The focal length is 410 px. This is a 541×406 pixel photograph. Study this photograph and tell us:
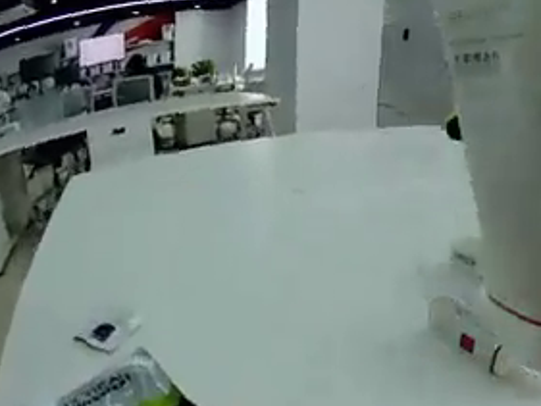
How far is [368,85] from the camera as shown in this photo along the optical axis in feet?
9.780

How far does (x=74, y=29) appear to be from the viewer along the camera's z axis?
213.11 inches

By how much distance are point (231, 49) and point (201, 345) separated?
5985mm

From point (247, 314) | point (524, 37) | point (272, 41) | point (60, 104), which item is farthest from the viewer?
point (60, 104)

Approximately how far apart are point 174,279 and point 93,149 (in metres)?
2.014

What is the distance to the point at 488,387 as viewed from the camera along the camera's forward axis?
9.89 inches

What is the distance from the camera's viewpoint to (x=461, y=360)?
285 mm

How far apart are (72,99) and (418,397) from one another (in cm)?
478.0

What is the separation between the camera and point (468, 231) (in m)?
0.518

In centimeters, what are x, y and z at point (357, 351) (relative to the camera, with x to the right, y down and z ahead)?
(6.9, 12.3, 31.6)

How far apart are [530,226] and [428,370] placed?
7.51 inches

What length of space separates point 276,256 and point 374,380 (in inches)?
9.06

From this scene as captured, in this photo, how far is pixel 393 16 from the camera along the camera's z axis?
11.355 feet

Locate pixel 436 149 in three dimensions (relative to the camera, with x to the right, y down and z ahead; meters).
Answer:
(0.430, -0.152, 1.011)

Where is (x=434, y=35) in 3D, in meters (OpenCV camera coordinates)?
(1.278, -1.472, 3.056)

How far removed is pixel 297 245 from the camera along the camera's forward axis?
1.691 ft

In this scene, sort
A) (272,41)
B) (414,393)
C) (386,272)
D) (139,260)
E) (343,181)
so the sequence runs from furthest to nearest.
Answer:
(272,41) > (343,181) > (139,260) > (386,272) > (414,393)

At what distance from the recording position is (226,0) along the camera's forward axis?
584.5 cm

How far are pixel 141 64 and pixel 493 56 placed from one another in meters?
4.722

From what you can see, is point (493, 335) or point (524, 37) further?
point (493, 335)

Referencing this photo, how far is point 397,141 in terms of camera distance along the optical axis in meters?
1.114

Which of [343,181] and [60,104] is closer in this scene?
[343,181]

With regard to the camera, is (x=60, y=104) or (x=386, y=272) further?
(x=60, y=104)
